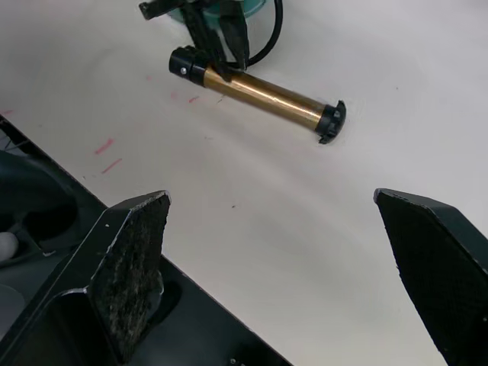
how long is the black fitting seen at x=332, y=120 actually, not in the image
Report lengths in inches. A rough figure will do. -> 2 in
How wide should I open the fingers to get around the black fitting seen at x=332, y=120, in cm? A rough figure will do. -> 2 cm
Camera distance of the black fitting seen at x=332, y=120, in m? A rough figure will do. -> 0.29 m
